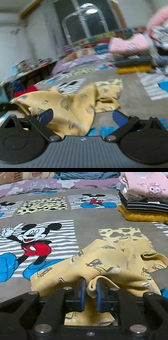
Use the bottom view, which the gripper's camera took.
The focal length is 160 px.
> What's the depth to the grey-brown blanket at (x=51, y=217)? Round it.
26 inches.
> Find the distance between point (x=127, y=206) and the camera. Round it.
21 inches.
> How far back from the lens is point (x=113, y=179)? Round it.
49 inches.
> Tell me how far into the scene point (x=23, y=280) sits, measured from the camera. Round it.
13 inches.
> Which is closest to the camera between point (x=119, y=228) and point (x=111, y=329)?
Point (x=111, y=329).
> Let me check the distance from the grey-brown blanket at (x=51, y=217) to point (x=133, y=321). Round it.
25 inches.
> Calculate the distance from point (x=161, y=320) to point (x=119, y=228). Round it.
19 inches.
